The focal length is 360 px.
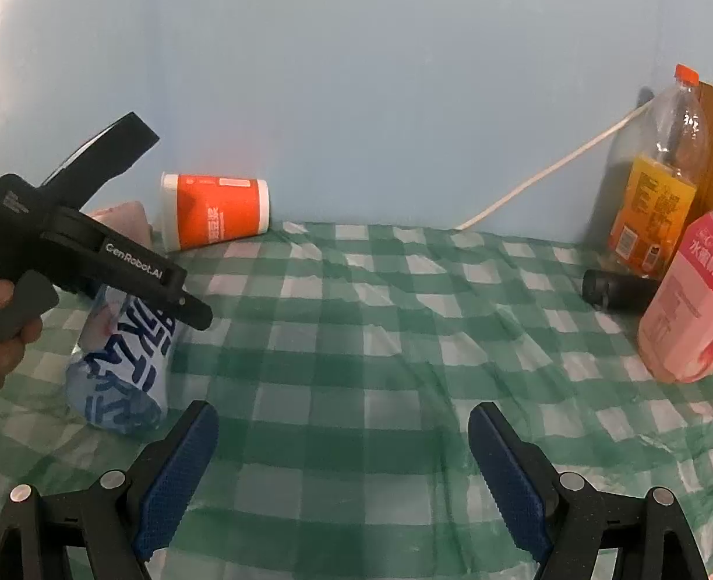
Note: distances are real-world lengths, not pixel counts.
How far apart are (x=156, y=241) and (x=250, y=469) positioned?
31.3 cm

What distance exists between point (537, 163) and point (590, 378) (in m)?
0.247

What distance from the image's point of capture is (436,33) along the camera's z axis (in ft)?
0.938

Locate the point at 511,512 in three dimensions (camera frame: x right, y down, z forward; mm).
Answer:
(40, 56, 73)

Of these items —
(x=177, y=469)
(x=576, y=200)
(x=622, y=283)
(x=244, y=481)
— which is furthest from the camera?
(x=576, y=200)

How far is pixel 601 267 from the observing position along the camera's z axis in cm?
37.6

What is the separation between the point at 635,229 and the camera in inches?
12.17

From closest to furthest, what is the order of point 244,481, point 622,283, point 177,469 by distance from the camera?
1. point 177,469
2. point 244,481
3. point 622,283

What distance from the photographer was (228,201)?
1.104 feet

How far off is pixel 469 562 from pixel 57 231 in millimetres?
260

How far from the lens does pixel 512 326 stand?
11.25 inches

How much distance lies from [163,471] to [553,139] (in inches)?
17.23

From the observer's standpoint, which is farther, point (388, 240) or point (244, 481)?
point (388, 240)

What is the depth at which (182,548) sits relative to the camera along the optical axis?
0.447 feet

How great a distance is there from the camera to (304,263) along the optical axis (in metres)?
0.348

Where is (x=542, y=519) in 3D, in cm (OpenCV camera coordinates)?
(4.1, 4.9, 5.9)

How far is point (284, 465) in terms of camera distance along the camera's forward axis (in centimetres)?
18.5

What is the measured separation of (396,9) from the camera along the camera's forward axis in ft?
0.897

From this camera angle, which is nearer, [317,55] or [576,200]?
[317,55]

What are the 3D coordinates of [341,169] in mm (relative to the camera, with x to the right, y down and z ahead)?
(-16, -134, 383)

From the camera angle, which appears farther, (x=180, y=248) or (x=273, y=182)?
(x=273, y=182)

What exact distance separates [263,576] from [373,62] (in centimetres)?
41.6

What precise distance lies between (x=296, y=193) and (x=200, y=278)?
0.150 meters
